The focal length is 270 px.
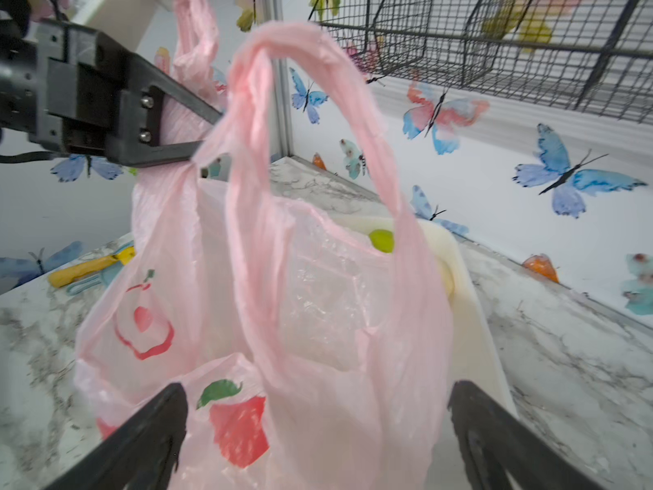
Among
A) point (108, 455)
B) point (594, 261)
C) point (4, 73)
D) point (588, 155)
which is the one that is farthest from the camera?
point (594, 261)

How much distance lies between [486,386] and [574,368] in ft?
0.525

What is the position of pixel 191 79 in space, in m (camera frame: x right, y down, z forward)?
(-0.085, -0.096, 0.166)

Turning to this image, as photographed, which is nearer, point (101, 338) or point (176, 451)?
point (176, 451)

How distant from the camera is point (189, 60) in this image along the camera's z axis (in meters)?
0.161

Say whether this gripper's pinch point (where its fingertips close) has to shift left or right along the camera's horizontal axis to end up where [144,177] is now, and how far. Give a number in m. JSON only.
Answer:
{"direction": "left", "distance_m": 0.120}

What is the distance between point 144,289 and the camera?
0.565ft

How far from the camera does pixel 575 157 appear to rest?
0.406 metres

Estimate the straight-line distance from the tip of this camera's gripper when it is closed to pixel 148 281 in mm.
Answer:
141

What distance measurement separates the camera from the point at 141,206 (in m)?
0.185

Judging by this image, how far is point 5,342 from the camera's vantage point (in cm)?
38.1

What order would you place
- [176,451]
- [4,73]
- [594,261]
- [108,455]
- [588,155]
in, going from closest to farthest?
[108,455] → [176,451] → [4,73] → [588,155] → [594,261]

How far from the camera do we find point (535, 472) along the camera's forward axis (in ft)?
0.209

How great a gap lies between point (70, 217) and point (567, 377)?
2.802ft

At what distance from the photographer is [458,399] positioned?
3.70 inches

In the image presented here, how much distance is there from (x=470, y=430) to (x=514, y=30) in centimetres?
48.2

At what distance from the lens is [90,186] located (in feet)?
1.714

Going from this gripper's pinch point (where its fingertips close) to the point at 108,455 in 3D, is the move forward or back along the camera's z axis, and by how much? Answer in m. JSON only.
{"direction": "back", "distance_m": 0.035}

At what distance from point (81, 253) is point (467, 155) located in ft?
2.600

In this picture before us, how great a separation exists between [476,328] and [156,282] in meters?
0.341

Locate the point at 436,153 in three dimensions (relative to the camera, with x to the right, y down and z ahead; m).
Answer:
(0.210, -0.164, 0.538)

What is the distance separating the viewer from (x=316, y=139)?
0.739 metres

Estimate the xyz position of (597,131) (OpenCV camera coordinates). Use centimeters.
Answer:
(35.7, -14.0, 38.1)

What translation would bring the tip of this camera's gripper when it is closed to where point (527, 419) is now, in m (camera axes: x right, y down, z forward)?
(0.233, 0.136, 0.231)

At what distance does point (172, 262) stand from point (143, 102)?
0.095 meters

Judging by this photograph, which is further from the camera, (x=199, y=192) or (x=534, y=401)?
(x=534, y=401)

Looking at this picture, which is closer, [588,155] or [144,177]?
[144,177]
